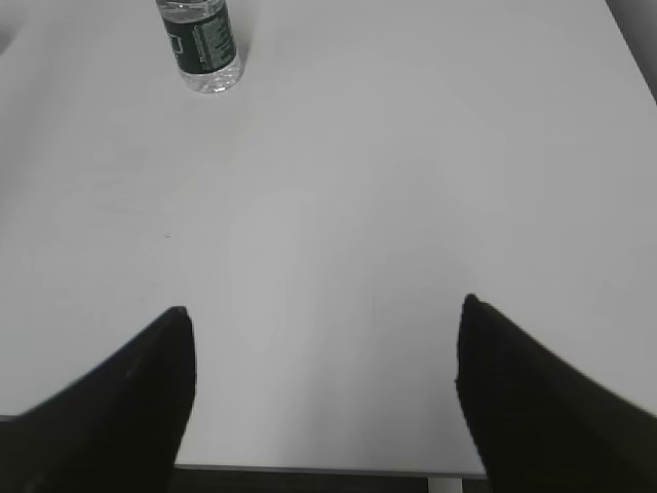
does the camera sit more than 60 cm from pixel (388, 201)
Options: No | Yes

No

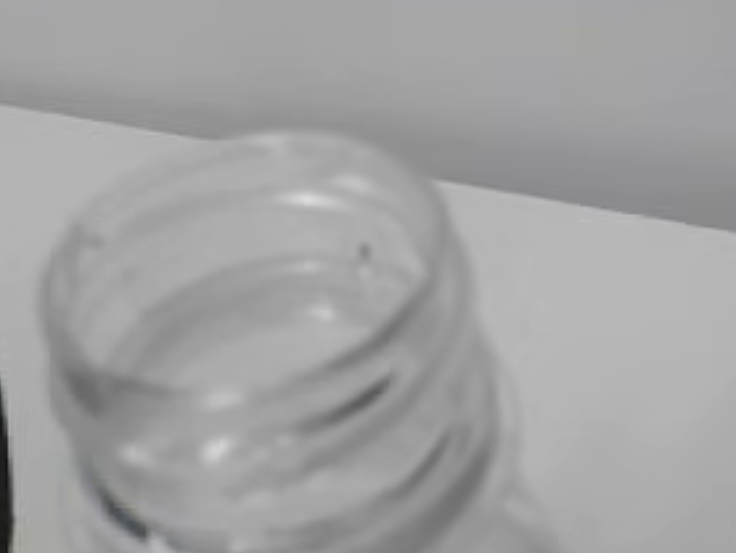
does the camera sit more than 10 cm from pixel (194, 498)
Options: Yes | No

Yes

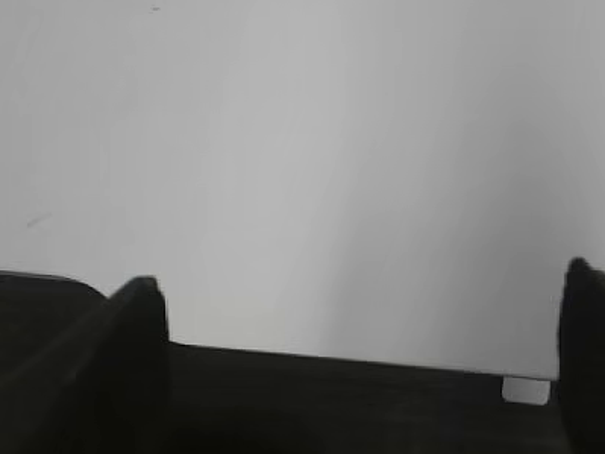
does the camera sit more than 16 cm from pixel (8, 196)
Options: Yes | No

Yes

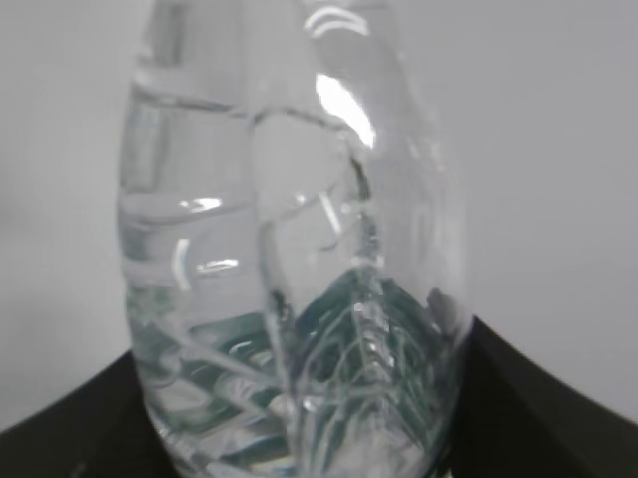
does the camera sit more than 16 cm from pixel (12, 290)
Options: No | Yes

Yes

